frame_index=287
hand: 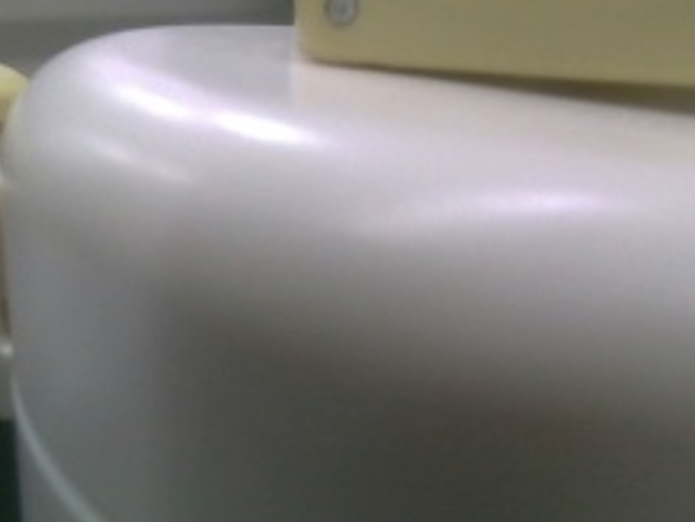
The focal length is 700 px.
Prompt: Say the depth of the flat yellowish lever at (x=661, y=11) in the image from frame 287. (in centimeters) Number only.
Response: 5.5

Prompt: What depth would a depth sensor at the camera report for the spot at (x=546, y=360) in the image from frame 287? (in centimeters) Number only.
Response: 4.1

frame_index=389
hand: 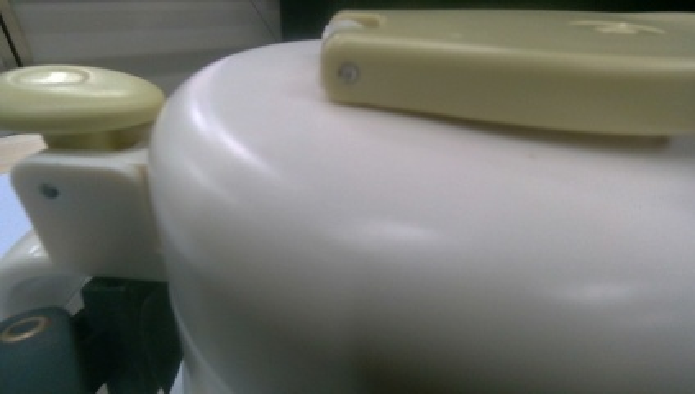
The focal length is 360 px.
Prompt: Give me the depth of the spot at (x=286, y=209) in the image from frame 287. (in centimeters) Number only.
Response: 4.5

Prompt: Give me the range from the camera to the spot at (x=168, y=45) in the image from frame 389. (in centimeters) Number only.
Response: 120.4

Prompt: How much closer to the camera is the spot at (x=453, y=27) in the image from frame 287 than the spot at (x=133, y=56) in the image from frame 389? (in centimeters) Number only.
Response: 109.4

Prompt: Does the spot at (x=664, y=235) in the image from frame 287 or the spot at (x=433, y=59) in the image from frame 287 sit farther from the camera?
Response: spot at (x=433, y=59) in the image from frame 287

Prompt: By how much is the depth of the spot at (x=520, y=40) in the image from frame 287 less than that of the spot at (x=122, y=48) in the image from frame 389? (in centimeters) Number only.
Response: 106.5

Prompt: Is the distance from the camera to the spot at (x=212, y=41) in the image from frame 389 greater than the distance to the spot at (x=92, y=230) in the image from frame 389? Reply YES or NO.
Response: YES

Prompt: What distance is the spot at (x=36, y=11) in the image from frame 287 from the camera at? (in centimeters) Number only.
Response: 125.2

